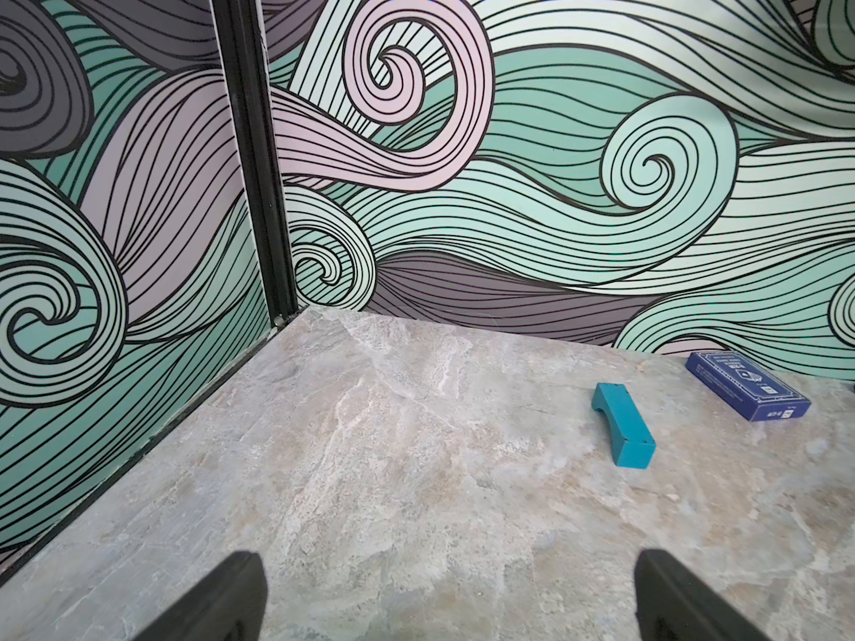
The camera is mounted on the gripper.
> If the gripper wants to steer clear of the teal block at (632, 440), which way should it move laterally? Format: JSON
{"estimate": "left"}
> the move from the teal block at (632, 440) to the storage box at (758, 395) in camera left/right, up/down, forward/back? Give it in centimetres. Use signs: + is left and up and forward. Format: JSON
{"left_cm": -15.1, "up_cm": 2.5, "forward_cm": 6.7}
